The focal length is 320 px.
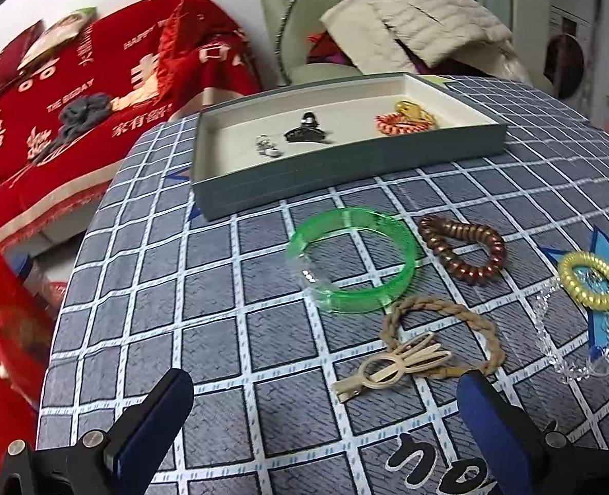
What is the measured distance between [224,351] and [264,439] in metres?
0.053

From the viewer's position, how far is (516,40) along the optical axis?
3.188 ft

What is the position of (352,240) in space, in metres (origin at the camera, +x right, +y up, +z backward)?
(0.031, 0.004, -0.203)

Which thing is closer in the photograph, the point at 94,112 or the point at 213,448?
the point at 213,448

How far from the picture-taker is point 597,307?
0.401 ft

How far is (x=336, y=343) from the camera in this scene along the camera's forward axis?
15.2cm

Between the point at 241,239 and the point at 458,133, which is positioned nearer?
the point at 241,239

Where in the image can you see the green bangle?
(354, 260)

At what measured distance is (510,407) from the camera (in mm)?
69

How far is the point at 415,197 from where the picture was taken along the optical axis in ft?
0.748

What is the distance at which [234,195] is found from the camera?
233 millimetres

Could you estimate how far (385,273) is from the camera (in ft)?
0.590

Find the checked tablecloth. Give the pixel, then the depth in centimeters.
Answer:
(239, 289), 18.7 centimeters

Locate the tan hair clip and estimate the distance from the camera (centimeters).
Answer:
(393, 366), 13.1 centimeters

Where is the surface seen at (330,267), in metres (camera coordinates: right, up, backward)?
(0.016, -0.012, -0.189)

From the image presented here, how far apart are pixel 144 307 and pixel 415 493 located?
18.6cm

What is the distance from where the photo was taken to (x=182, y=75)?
813 millimetres

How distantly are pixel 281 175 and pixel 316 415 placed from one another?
167 millimetres

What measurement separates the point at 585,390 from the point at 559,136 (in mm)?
360

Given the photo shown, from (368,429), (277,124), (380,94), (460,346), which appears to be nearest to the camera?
(368,429)
